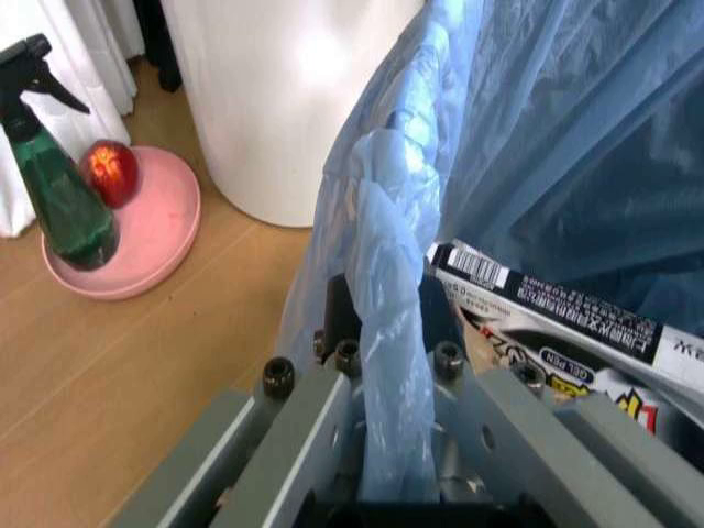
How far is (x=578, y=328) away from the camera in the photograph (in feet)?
0.573

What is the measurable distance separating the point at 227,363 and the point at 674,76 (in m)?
0.459

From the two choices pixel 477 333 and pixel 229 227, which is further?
pixel 229 227

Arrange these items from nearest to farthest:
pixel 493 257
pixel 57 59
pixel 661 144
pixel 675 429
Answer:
pixel 675 429 < pixel 661 144 < pixel 493 257 < pixel 57 59

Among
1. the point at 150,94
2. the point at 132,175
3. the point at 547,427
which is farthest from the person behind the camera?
the point at 150,94

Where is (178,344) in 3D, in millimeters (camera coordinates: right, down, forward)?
(-225, 76, 468)

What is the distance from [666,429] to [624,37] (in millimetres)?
135

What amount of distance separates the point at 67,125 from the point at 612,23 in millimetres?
583

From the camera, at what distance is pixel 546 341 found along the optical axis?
18.5 centimetres

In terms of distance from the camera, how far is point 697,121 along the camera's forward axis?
16.6 cm

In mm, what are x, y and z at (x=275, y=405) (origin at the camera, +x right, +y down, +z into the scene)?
(-19, 26, 90)

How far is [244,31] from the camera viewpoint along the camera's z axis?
364 mm

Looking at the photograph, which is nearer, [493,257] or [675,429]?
[675,429]

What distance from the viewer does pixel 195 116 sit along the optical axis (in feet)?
1.633

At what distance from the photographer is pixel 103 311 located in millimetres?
480

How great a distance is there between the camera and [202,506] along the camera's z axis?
0.224ft

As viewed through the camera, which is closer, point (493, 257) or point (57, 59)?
point (493, 257)

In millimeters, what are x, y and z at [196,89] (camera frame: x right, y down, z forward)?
(-195, -172, 451)

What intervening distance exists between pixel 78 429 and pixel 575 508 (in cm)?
52.1

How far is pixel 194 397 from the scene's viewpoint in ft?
1.450

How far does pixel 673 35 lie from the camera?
0.509ft

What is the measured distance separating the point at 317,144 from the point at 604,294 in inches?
13.12

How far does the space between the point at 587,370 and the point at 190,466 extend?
0.184 meters
